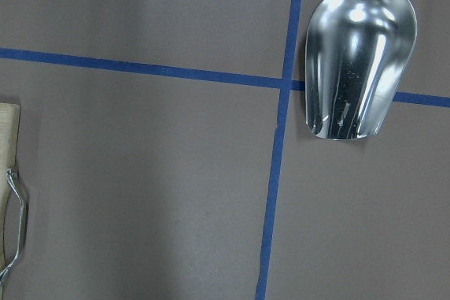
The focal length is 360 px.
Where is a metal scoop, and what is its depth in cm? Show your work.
Position in the image: (361, 34)
Endpoints: (312, 17), (409, 56)
Span in the image = √((409 − 312)² + (56 − 17)²) = 105 px
Physical span ≈ 9.1 cm
Depth = focal length × physical span ÷ span in the image = 360 × 9.1 ÷ 105 = 31.2 cm
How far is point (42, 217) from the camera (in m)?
0.36
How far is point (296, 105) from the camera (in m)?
0.36
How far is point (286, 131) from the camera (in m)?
0.36
